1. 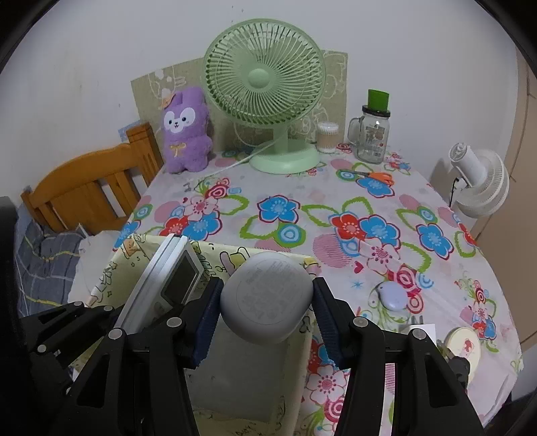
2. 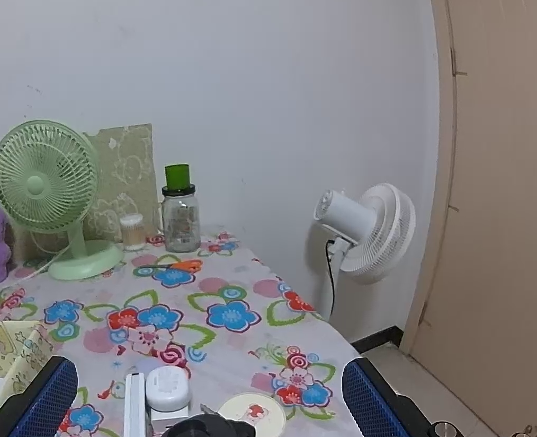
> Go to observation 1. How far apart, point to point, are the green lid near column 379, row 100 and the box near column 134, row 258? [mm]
536
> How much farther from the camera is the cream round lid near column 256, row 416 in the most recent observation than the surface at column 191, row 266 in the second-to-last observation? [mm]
129
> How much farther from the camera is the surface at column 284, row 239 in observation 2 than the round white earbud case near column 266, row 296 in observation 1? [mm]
882
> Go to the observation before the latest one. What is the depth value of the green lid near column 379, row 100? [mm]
349
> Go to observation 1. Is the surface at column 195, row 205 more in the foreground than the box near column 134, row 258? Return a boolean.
false
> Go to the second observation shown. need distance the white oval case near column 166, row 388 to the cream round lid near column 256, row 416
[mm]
97
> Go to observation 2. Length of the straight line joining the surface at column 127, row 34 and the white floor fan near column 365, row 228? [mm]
766
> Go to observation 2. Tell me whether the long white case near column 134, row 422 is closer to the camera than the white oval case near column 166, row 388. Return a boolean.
true
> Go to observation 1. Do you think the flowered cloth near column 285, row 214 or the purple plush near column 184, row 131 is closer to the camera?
flowered cloth
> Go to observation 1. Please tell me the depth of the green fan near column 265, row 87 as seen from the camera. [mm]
274
